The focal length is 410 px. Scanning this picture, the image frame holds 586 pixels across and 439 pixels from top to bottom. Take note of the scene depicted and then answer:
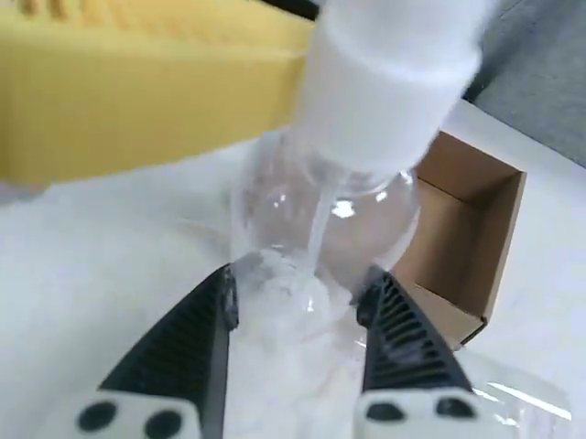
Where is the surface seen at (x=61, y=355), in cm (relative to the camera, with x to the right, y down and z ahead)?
(-13.3, 7.5, 23.0)

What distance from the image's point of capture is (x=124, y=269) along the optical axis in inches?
10.79

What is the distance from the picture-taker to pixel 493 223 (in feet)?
1.156

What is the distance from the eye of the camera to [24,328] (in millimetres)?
236

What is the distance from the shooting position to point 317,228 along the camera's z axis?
10.9cm

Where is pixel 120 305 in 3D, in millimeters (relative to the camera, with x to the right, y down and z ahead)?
(-113, 53, 257)

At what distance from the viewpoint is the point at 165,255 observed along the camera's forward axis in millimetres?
289

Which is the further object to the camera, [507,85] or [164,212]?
[507,85]

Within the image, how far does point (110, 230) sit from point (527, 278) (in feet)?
1.156

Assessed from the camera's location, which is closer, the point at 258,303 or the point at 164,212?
the point at 258,303

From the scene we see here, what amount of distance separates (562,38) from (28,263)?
19.33 inches

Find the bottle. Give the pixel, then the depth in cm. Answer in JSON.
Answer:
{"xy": [320, 220], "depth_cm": 10.7}

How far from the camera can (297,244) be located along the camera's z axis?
11.5 centimetres

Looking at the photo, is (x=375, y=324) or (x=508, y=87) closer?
(x=375, y=324)

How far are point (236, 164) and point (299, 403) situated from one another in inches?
8.38

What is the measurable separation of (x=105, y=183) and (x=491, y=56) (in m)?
0.417

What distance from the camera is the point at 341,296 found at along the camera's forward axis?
0.420 ft

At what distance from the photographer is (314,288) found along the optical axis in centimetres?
12.5
